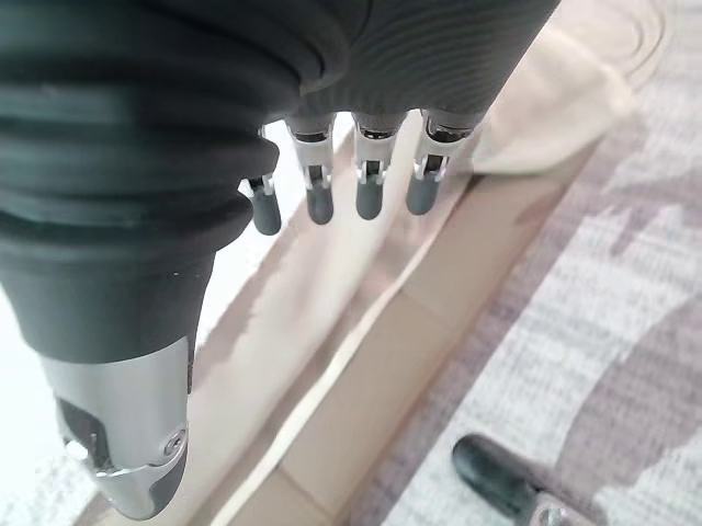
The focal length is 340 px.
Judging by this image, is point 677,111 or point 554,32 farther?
point 677,111

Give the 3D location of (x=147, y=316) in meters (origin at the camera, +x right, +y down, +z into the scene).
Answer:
(-0.030, 0.006, 0.056)

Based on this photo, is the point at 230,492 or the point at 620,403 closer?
the point at 230,492

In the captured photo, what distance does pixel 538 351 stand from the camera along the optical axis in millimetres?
553

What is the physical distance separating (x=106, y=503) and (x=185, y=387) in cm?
23.0

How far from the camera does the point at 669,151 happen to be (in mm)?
630

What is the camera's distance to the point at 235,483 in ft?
1.014

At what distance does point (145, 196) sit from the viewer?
0.159 ft

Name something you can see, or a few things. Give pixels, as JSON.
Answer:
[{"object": "beige bed skirt", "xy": [548, 99]}]

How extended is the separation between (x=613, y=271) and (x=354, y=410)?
520mm

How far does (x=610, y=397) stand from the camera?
0.507 meters

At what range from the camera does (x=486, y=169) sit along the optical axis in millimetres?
386

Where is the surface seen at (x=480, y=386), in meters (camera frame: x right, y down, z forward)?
(0.238, 0.172, 0.553)

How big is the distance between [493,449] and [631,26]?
37.83 inches

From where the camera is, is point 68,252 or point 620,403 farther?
point 620,403

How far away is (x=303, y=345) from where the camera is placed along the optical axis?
29.4 cm

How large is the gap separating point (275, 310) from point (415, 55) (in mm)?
207

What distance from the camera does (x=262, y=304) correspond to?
252 millimetres
